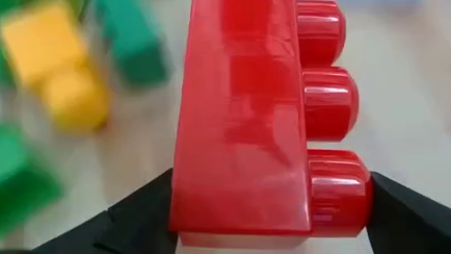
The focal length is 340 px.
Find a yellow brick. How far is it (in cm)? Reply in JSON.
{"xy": [40, 35], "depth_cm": 15.5}
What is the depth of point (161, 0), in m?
0.208
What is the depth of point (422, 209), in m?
0.076
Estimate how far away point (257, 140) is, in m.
0.093
